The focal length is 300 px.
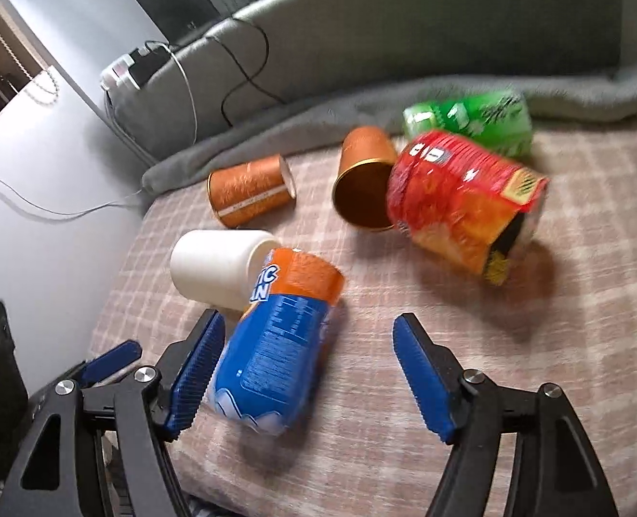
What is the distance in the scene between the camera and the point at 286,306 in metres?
0.186

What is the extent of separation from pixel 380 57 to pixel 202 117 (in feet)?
0.966

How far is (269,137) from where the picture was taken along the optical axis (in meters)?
0.369

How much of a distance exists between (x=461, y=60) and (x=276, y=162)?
246mm

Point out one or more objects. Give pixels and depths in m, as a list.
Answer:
- blue-and-orange cup (278, 335): 0.177 m
- red-orange snack cup (464, 205): 0.150 m
- green cup (473, 121): 0.201 m

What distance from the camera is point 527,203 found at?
126mm

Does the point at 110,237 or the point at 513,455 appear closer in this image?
the point at 513,455

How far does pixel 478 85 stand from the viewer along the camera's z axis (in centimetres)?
23.3

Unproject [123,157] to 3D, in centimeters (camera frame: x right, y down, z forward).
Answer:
(-42.0, -21.2, 51.1)

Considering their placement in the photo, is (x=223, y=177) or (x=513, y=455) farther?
(x=223, y=177)

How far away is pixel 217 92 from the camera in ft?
1.203

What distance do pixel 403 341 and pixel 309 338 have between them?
0.090 m

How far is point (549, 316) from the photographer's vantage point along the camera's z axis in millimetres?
152

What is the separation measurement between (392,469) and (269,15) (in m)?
0.440

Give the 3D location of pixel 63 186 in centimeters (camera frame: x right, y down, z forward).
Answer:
(-48.1, -12.9, 39.3)

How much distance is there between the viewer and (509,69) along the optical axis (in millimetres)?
238

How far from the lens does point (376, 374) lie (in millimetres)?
192

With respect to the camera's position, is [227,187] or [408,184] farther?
[227,187]
